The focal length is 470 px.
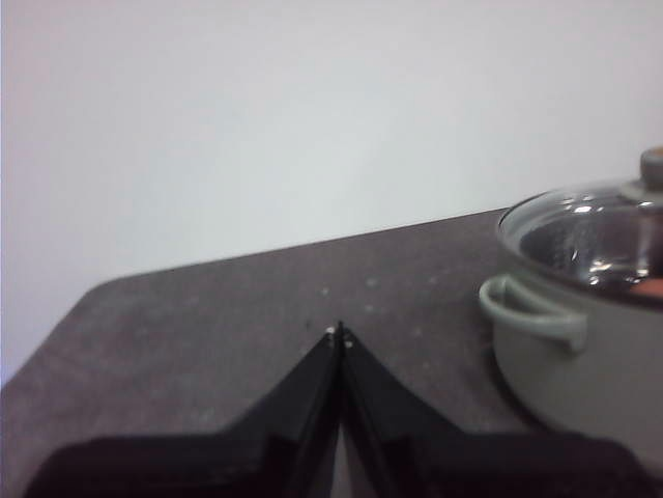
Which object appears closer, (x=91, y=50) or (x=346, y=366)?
(x=346, y=366)

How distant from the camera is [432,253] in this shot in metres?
0.706

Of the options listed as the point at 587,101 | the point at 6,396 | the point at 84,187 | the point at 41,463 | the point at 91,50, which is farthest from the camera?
the point at 587,101

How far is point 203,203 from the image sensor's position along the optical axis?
2.552ft

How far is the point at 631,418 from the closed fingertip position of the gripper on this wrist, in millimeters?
233

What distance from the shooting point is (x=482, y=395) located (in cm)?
40.7

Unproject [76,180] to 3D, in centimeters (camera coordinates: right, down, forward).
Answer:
(-41.0, -10.9, 73.8)

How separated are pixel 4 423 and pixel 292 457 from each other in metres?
0.535

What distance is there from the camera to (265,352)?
20.48 inches

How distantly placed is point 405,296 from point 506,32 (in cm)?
45.5

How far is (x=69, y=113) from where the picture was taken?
0.702 m

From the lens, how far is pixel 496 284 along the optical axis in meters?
0.337

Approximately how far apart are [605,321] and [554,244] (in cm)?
15.6

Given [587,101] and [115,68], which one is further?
[587,101]

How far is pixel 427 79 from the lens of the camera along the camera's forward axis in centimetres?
74.8

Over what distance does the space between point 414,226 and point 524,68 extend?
30.8cm

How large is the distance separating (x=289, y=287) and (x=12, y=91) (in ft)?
1.613

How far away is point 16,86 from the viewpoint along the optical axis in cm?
67.9

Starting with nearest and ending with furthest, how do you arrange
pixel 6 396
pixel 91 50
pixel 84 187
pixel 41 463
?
pixel 41 463
pixel 6 396
pixel 91 50
pixel 84 187

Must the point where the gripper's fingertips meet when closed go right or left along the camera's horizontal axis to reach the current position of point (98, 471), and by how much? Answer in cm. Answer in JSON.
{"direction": "left", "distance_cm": 2.7}

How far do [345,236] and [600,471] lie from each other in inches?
30.75

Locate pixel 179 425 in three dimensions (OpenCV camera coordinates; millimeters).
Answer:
(-144, 160, 428)

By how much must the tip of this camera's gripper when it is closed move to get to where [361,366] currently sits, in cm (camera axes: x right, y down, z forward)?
(0.5, -0.1, -2.7)

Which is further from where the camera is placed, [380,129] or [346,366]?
[380,129]

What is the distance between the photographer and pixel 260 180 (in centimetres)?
77.5

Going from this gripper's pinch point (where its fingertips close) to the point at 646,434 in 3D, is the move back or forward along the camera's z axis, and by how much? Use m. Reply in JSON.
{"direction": "forward", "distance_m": 0.138}

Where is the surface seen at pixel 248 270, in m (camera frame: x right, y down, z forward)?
(-0.146, 0.033, 0.754)
